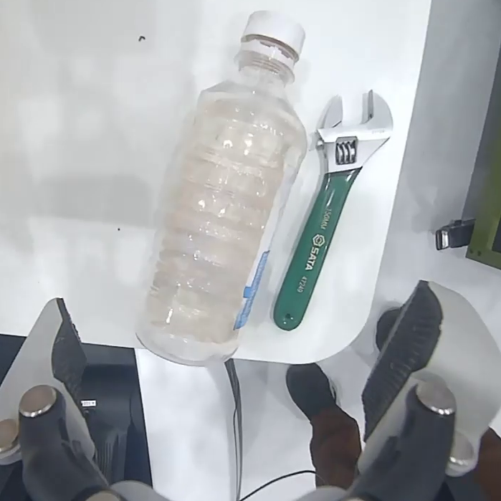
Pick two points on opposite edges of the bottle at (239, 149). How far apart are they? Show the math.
True size ≈ 18.4 cm
Edges: (167, 359), (286, 18)
Apparent size = √((286 − 167)² + (359 − 18)²) = 361 px
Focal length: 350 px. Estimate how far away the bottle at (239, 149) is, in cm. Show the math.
Depth = focal length × true size ÷ apparent size = 350 × 18.4 ÷ 361 = 17.8 cm
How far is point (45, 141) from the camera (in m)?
0.223
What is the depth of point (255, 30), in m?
0.161
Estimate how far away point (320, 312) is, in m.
0.246
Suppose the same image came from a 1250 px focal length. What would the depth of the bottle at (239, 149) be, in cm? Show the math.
Depth = focal length × true size ÷ apparent size = 1250 × 18.4 ÷ 361 = 63.7 cm
